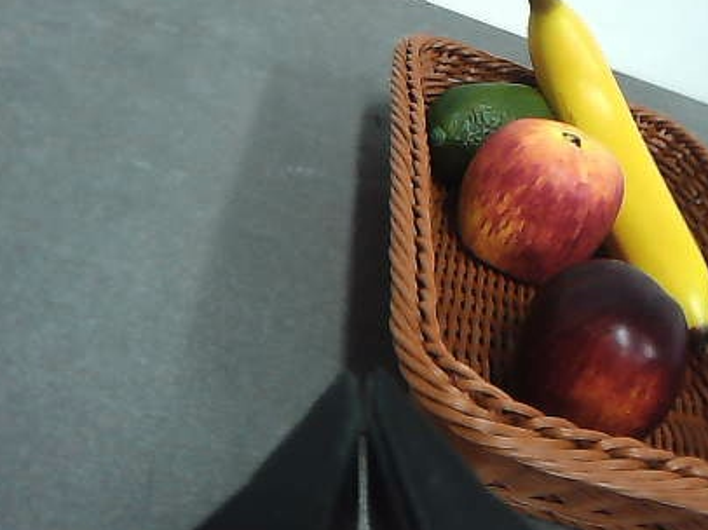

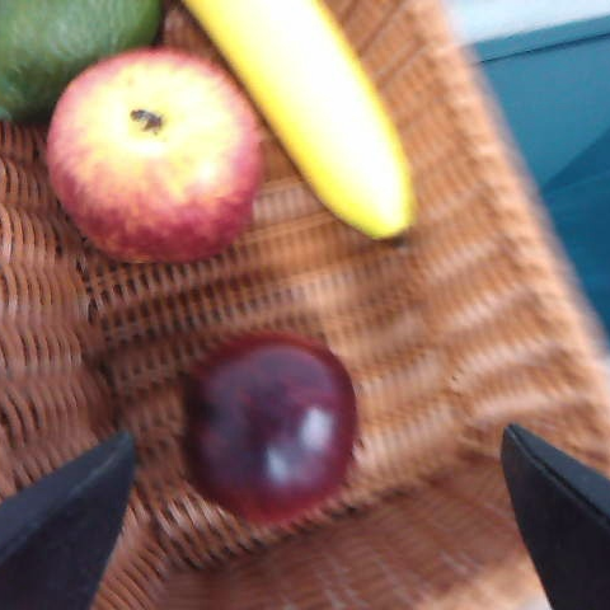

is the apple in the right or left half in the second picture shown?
left
